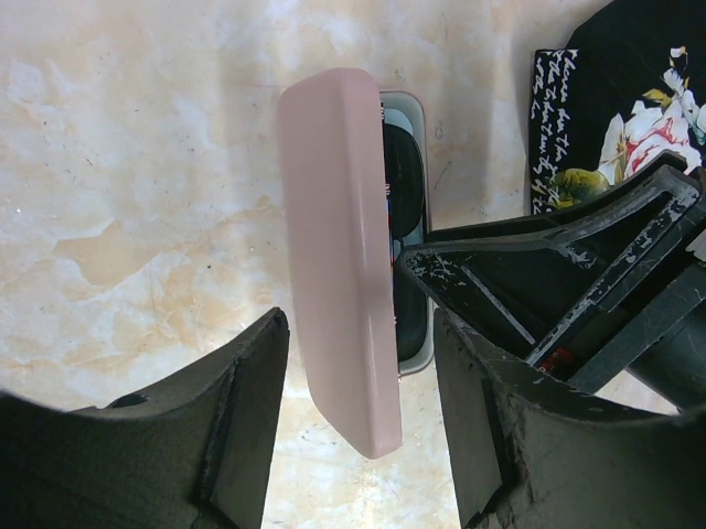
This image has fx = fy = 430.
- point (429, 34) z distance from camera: 23.7 centimeters.
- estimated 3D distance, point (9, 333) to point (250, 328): 15.0 centimeters.
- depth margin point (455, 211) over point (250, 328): 13.9 centimeters.
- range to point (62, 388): 21.0 centimeters.
